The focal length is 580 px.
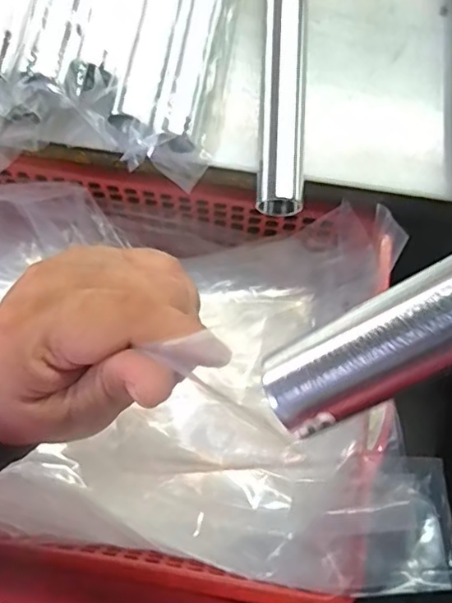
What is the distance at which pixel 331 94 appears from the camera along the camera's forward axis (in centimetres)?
38.8

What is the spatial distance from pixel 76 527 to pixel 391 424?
0.203 meters

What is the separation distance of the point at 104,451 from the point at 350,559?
0.571 feet

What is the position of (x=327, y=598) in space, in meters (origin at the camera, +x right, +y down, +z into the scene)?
(0.058, 0.170, 0.326)

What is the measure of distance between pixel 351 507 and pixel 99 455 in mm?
170

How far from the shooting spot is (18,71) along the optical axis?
13.64 inches

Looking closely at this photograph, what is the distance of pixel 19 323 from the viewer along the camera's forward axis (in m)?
0.198

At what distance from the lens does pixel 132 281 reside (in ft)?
0.676

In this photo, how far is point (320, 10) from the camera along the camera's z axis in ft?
1.318

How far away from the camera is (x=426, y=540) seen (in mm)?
341

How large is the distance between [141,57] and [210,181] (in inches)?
3.52

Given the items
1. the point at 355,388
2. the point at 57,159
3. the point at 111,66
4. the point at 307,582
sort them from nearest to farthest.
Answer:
the point at 355,388 → the point at 307,582 → the point at 111,66 → the point at 57,159

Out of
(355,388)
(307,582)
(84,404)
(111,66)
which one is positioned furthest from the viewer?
(111,66)

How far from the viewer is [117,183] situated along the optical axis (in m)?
0.419

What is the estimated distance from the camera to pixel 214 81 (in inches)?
15.05

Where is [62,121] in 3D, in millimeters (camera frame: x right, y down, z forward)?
(-103, -114, 373)

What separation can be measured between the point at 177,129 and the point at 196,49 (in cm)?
6.1

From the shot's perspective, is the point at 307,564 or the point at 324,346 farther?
the point at 307,564

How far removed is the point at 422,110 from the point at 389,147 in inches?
1.33

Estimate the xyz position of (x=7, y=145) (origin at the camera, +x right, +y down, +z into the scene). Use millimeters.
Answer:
(-136, -97, 366)

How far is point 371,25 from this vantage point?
39.9cm

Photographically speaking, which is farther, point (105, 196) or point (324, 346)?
point (105, 196)

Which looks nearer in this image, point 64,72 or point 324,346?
point 324,346
